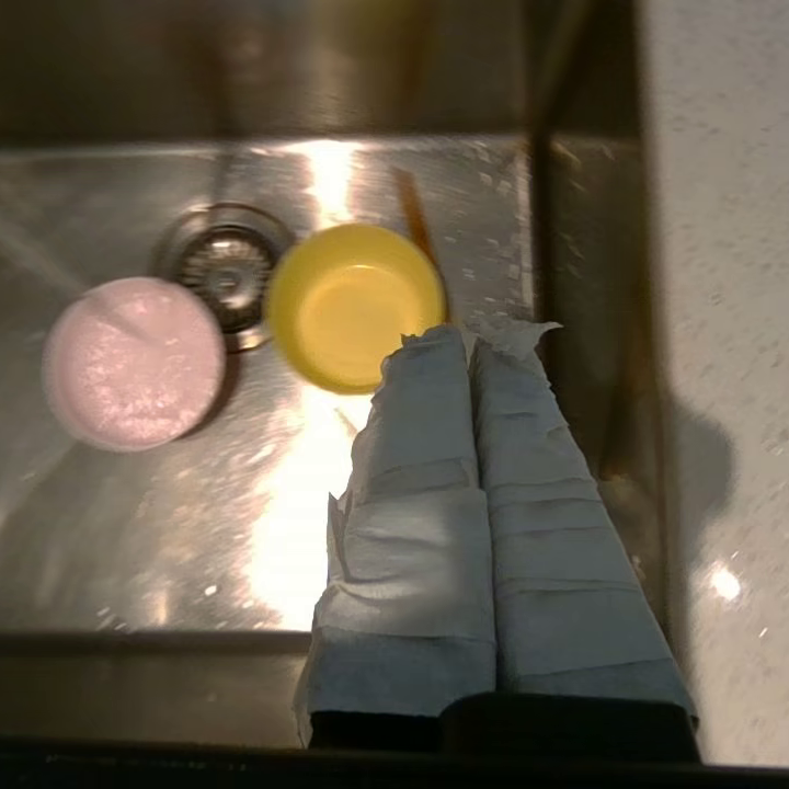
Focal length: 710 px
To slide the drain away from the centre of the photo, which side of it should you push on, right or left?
Right
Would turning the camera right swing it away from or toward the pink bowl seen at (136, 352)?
Away from
